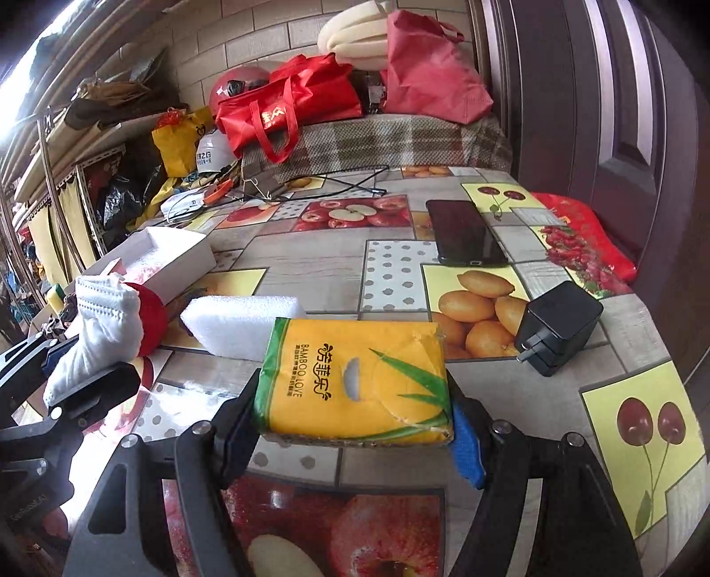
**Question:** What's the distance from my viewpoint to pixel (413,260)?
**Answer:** 268 millimeters

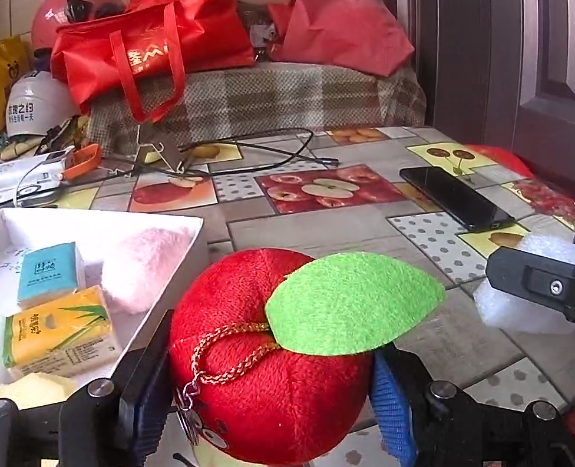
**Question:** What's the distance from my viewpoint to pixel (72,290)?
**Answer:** 211 millimeters

